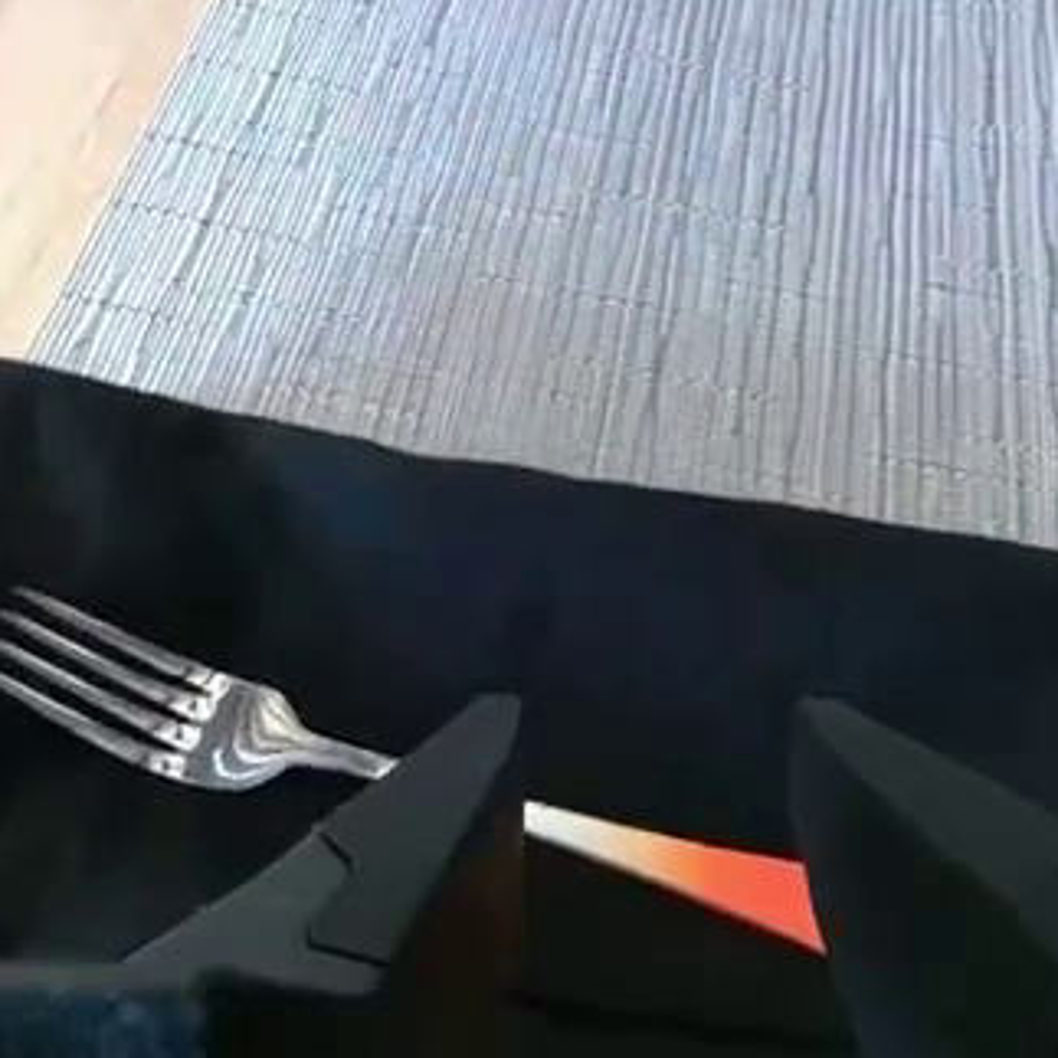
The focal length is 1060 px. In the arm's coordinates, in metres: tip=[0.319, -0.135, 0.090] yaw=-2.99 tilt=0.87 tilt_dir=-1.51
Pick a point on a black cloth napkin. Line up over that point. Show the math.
Black cloth napkin: pixel (479, 623)
Spot straight below the gripper: (563, 919)
Offset right in the image: about -0.017 m
Offset up in the image: about 0.056 m
Image right, in the arm's axes = (cos(yaw), sin(yaw)) = (cos(-2.99), sin(-2.99)) = (-0.989, -0.151)
Image up, in the arm's axes = (-sin(yaw), cos(yaw)) = (0.151, -0.989)
Move = offset right * image right + offset up * image up = -0.017 * (-0.989, -0.151) + 0.056 * (0.151, -0.989) = (0.025, -0.053) m
Target = tip + move = (0.319, -0.135) + (0.025, -0.053) = (0.344, -0.188) m
Length of the move = sqrt(0.025^2 + (-0.053)^2) = 0.059 m
Already lined up (within 0.02 m)? 0.059 >= 0.02, so no
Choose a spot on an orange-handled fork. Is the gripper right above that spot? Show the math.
Orange-handled fork: pixel (207, 718)
Spot straight below the gripper: (563, 919)
Offset right in the image: about -0.066 m
Offset up in the image: about 0.034 m
Image right, in the arm's axes = (cos(yaw), sin(yaw)) = (cos(-2.99), sin(-2.99)) = (-0.989, -0.151)
Image up, in the arm's axes = (-sin(yaw), cos(yaw)) = (0.151, -0.989)
Move = offset right * image right + offset up * image up = -0.066 * (-0.989, -0.151) + 0.034 * (0.151, -0.989) = (0.070, -0.024) m
Target = tip + move = (0.319, -0.135) + (0.070, -0.024) = (0.389, -0.159) m
Length of the move = sqrt(0.070^2 + (-0.024)^2) = 0.074 m
Lined up (within 0.02 m)? 0.074 >= 0.02, so no
